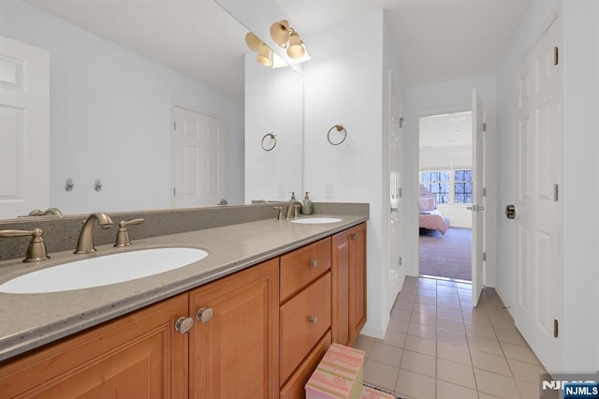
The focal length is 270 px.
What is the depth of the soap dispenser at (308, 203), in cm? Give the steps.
Edges: (307, 191), (307, 215)
True size: about 19.0 cm
Size in pixels = 215 - 191 = 24 px
Depth = focal length * true size / size in pixels = 270 * 19.0 / 24 = 213.8 cm
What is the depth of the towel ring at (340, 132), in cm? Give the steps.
Edges: (336, 124), (336, 145)
True size: about 17.3 cm
Size in pixels = 145 - 124 = 21 px
Depth = focal length * true size / size in pixels = 270 * 17.3 / 21 = 222.4 cm
